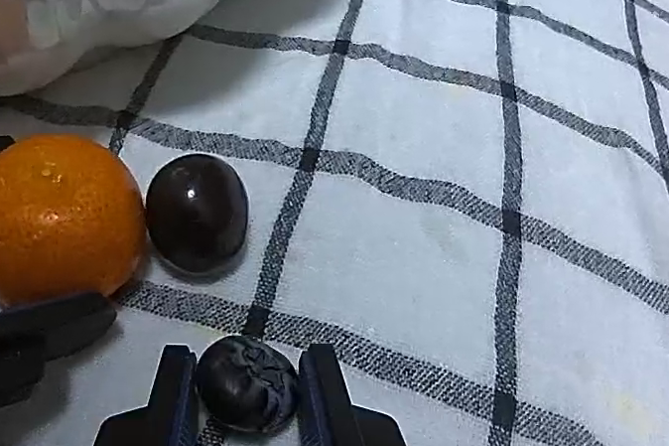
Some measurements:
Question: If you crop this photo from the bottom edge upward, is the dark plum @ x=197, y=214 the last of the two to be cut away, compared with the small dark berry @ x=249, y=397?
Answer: Yes

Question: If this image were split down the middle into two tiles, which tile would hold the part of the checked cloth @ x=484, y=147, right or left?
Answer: Right

